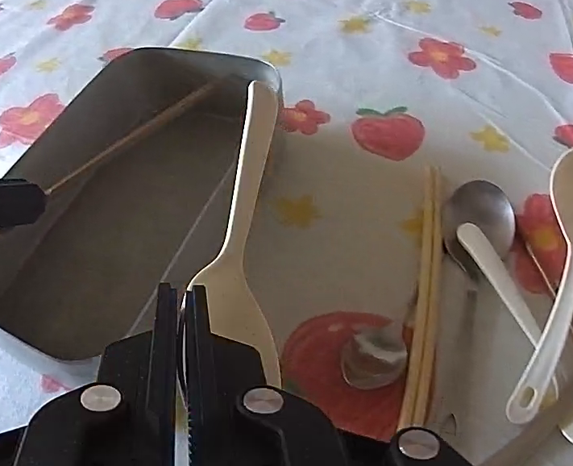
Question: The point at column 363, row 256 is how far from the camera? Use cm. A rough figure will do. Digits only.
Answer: 26

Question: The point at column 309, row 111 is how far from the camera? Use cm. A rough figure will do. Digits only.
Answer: 34

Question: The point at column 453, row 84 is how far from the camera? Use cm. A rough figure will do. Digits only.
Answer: 35

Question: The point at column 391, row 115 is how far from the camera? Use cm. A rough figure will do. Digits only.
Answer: 33

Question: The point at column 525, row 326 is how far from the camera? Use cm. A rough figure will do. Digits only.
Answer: 23

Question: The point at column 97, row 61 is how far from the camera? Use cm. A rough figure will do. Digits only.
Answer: 40

